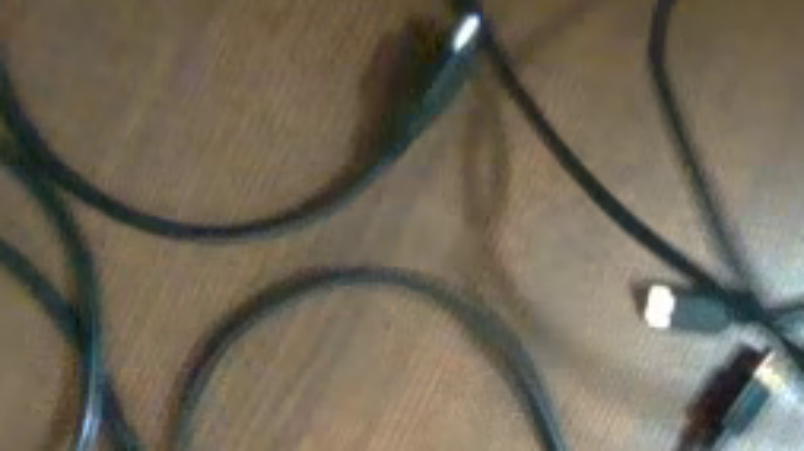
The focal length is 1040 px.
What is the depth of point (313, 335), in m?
0.351
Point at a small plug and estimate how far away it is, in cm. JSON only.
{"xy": [691, 312], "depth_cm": 35.9}
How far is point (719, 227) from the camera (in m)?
0.359
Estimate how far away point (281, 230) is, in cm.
34.7
